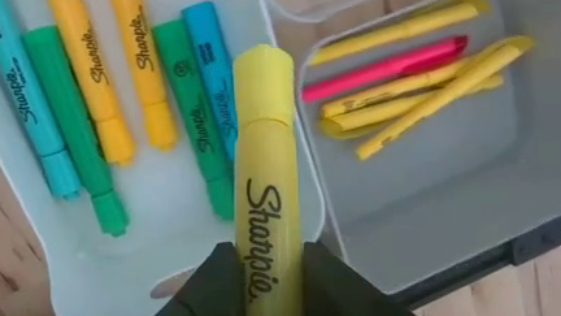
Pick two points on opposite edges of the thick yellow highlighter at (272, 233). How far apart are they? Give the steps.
Physical size ≈ 1.5 cm
Edge pixels: (237, 236), (299, 232)
Apparent size = √((299 - 237)² + (236 - 232)²) = 62 px
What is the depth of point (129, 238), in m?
0.254
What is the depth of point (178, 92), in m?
0.238
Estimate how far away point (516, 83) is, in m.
0.292
